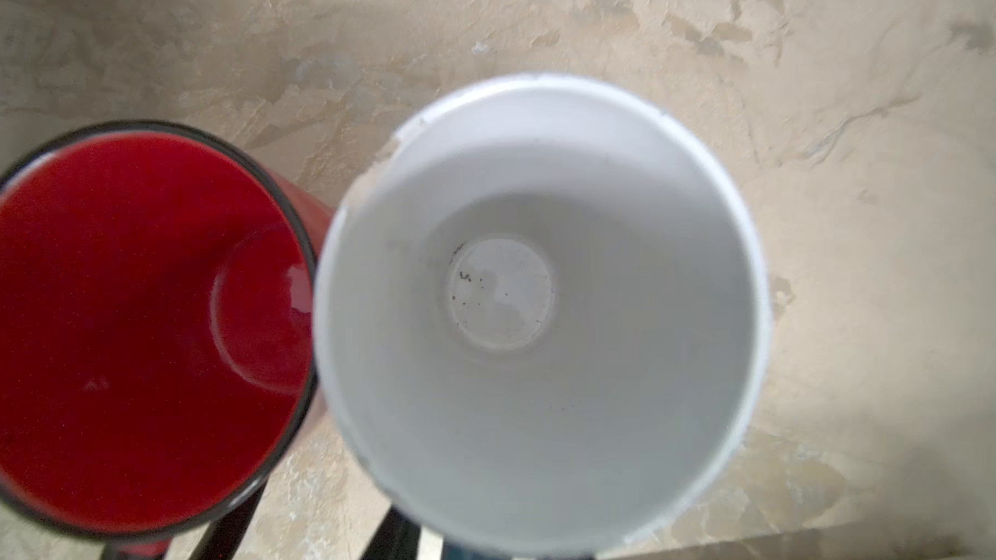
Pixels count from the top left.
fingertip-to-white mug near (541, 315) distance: 7.9 cm
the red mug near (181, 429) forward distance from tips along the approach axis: 2.2 cm
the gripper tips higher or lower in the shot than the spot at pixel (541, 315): lower
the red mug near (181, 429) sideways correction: left: 9.3 cm
